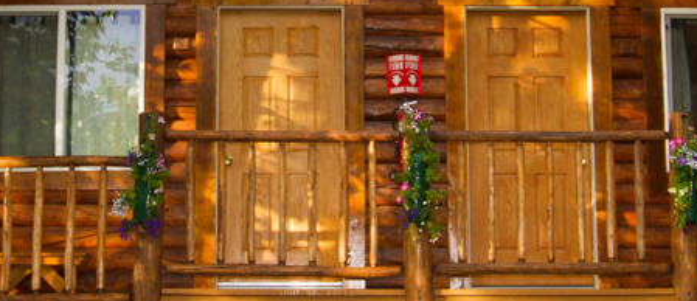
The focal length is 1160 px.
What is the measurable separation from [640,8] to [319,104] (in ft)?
8.32

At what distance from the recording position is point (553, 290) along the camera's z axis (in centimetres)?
733

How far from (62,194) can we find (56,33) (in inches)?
47.8

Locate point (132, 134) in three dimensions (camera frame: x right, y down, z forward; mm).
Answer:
(-1598, -124, 8667)

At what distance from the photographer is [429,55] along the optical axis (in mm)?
8660

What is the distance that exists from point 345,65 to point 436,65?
0.69 metres

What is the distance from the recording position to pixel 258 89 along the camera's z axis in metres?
8.68

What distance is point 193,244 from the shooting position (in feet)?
23.3

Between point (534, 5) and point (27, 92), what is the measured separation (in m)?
3.85

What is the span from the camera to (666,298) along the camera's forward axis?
715cm

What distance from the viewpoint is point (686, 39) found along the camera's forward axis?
8734mm

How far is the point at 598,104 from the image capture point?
8546mm

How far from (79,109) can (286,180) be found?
1628mm

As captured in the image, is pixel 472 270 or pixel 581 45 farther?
pixel 581 45

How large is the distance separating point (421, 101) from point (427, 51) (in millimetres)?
377

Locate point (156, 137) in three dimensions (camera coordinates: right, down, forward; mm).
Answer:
(-1158, -82, 7040)

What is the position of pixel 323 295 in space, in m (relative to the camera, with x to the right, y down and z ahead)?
(-0.15, 0.89, 7.20)

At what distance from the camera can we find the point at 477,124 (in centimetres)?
868

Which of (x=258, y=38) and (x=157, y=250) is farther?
(x=258, y=38)

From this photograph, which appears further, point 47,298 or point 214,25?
point 214,25

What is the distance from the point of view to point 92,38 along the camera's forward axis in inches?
344
